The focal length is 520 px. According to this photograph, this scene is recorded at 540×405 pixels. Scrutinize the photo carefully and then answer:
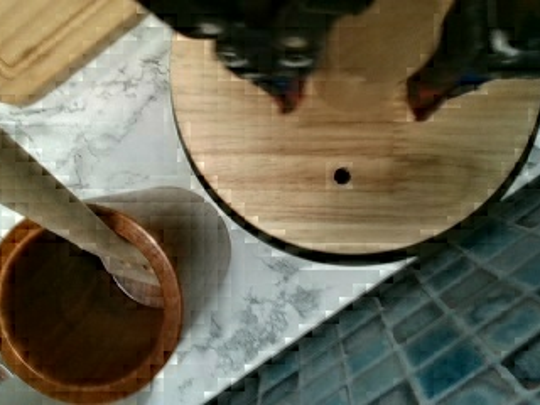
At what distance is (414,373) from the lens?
0.833ft

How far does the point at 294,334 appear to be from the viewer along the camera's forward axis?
1.223ft

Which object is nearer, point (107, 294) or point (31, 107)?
point (107, 294)

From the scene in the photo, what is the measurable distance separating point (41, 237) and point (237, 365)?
19.3cm

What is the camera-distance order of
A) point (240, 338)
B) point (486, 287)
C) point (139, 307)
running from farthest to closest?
point (240, 338)
point (139, 307)
point (486, 287)

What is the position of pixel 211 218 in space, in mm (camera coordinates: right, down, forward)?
(-39, 11, 348)

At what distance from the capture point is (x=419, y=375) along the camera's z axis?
0.819 feet

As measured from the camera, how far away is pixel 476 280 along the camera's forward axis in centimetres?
29.6

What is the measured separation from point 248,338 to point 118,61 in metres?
0.217

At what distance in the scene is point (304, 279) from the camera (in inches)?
14.48

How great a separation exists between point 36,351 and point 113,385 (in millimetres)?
43

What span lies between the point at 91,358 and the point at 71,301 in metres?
0.047

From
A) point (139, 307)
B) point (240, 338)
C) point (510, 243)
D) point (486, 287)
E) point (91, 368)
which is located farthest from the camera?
point (240, 338)

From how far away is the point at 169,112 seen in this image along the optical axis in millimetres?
366

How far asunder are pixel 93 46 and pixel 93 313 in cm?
17.6

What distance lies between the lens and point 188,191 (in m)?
0.367

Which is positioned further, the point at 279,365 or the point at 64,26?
the point at 279,365

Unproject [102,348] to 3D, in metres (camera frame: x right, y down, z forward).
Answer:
(-0.088, 0.076, 0.272)

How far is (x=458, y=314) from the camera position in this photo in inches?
10.85

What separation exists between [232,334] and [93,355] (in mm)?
130

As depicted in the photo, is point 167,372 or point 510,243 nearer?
point 510,243

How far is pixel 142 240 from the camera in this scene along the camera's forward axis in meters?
0.224

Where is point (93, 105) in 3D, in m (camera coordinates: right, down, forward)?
(-0.126, -0.069, 0.369)
